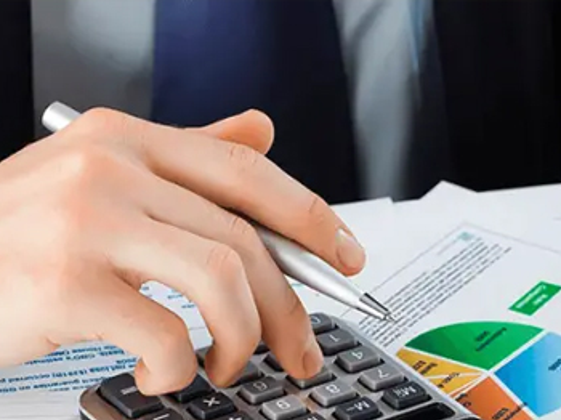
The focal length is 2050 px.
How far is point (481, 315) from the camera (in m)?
0.764
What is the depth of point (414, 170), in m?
1.041
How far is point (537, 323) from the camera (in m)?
0.756
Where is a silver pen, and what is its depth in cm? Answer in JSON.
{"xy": [278, 247], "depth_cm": 69.6}
